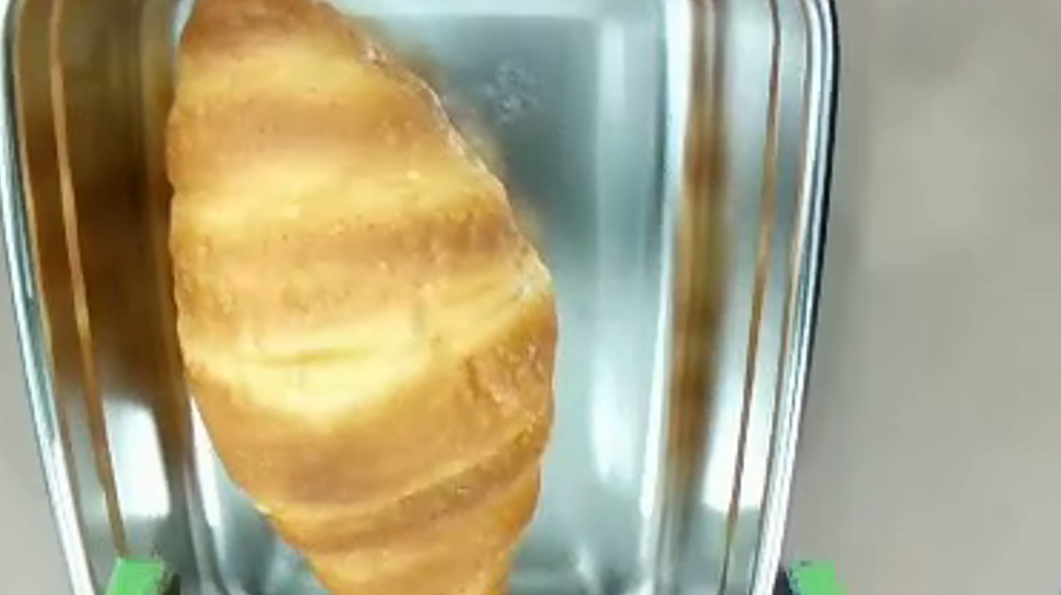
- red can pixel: not found
